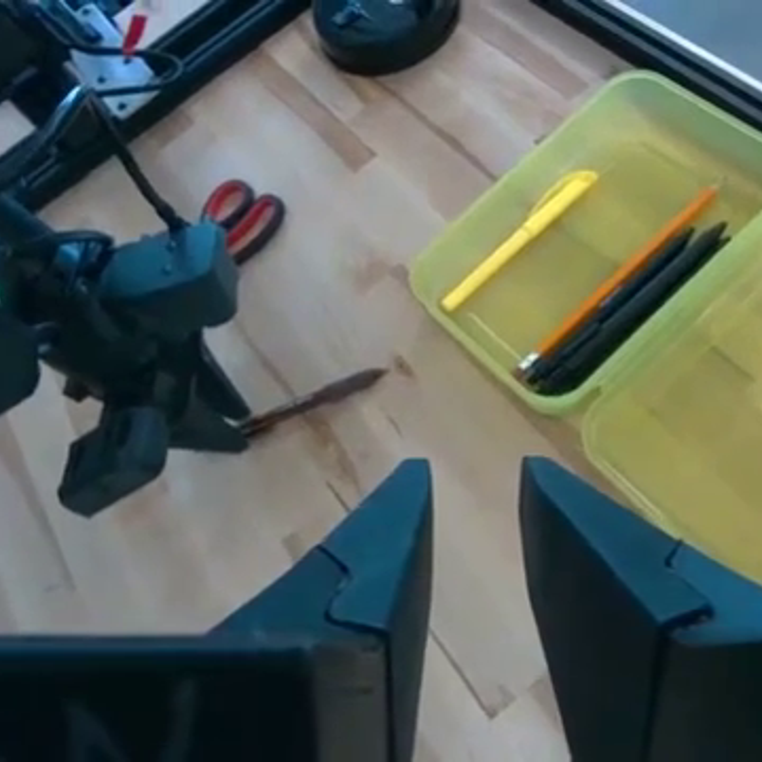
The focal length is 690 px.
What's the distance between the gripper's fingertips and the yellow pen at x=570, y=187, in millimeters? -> 392 mm.
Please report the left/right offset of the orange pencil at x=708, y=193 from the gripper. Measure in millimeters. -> Right 171 mm.
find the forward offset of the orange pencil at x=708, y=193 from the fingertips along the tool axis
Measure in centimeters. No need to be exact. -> 36 cm.
